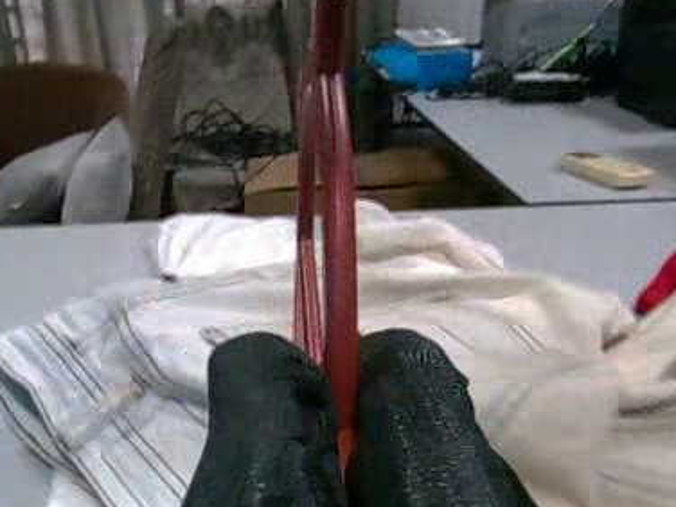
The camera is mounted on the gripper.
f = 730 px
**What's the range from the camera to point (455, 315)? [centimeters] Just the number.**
42

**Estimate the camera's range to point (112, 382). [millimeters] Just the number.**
378

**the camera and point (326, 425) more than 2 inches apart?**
Yes.

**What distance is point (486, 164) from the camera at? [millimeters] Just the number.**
989

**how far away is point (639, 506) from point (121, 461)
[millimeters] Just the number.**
236

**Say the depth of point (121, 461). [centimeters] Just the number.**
36

